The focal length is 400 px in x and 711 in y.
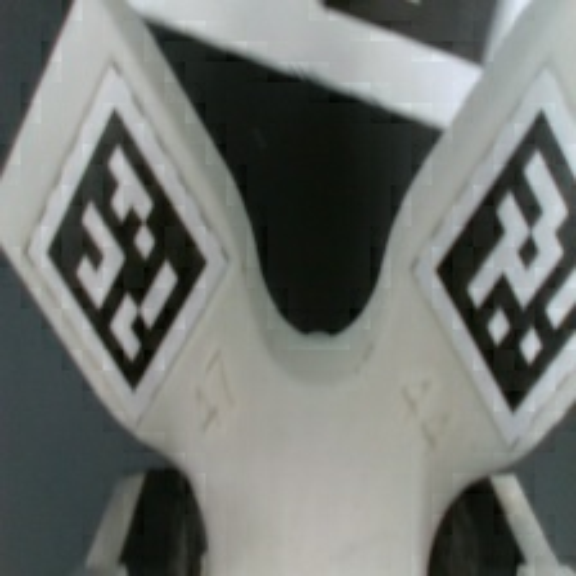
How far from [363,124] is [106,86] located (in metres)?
0.075

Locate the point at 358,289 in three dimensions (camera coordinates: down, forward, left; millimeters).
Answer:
(1, 126, -21)

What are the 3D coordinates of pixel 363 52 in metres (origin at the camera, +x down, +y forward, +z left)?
(-0.036, 0.114, -0.020)

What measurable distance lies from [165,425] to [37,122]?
0.111 feet

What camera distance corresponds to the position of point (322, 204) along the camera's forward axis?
0.122 m

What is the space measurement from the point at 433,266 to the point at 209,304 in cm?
3.6

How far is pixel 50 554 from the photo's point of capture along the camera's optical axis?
146 millimetres

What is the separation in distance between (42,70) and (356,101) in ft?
0.299

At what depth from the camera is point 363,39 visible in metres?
0.113

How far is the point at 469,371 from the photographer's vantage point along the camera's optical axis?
0.066m

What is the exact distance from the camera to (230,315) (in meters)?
0.067

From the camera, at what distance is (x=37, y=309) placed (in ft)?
0.431

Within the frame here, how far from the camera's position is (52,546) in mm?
146

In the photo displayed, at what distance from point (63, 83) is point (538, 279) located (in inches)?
2.88

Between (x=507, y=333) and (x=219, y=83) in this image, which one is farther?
(x=219, y=83)

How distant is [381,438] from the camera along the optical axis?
71 millimetres

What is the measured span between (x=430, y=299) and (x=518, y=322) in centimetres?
1.4

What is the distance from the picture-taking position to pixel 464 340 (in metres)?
0.065

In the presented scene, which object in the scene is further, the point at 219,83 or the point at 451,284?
the point at 219,83

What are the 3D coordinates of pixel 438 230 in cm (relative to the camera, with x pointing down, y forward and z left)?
(-0.5, 6.2, -2.2)

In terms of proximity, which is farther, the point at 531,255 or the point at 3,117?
the point at 3,117
